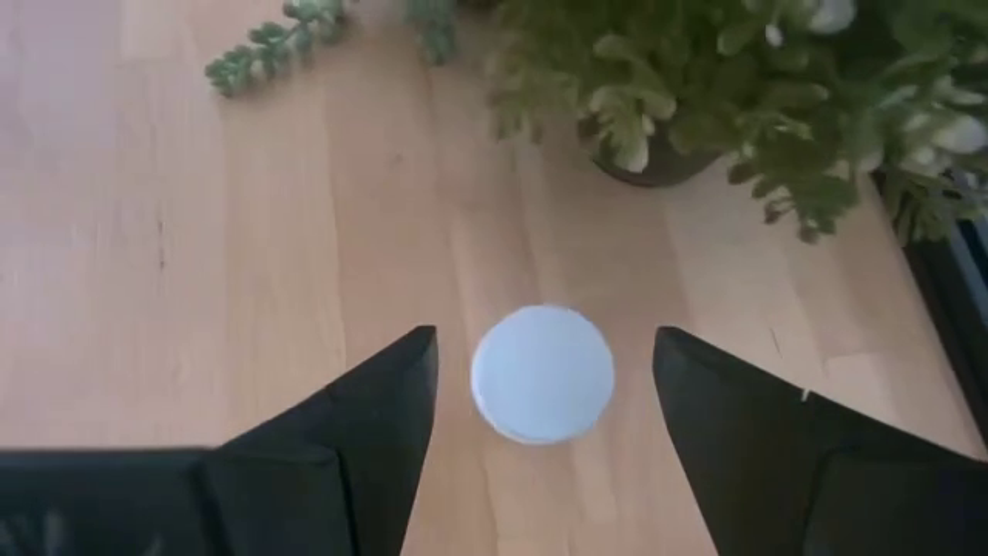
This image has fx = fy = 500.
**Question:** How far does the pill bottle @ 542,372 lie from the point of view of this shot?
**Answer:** Its depth is about 0.130 m.

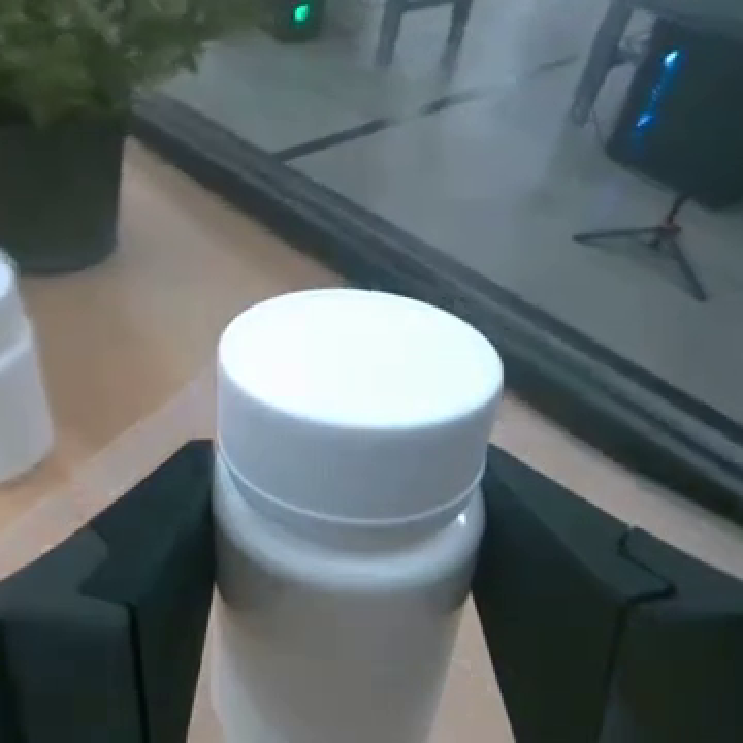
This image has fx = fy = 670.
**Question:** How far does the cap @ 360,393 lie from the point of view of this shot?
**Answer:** Its depth is about 0.078 m.

